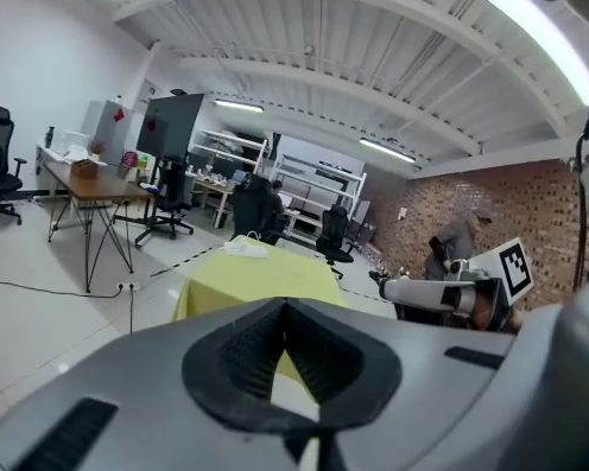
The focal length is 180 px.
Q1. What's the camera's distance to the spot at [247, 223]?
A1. Somewhere near 1569 mm.

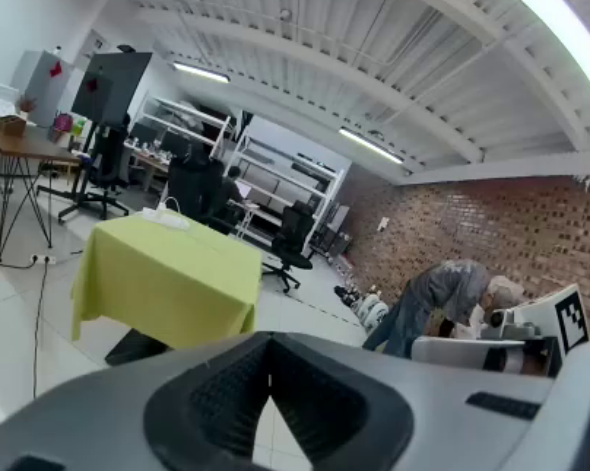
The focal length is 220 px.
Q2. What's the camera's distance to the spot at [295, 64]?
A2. Somewhere near 2718 mm.

